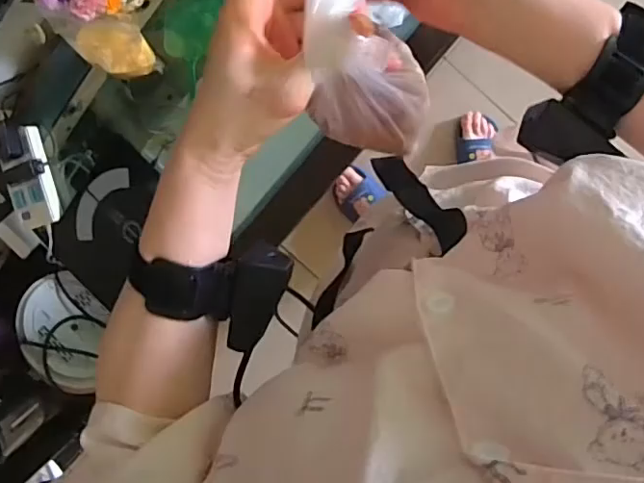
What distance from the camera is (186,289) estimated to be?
1.139 feet

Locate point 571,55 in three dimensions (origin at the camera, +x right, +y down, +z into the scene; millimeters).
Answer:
(146, -105, 310)

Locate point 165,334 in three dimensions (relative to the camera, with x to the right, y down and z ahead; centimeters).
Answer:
(-9.5, 5.9, 35.1)

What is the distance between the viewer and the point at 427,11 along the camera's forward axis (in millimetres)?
353

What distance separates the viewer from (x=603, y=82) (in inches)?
12.02

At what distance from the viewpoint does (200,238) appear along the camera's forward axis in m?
0.35

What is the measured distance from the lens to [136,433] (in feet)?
1.11

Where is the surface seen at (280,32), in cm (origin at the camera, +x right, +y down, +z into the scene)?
(-2.5, -12.0, 32.7)

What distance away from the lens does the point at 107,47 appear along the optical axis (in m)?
0.81

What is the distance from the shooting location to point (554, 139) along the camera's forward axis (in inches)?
12.87

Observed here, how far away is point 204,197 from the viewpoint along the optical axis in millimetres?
339

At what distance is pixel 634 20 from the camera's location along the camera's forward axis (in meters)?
0.30
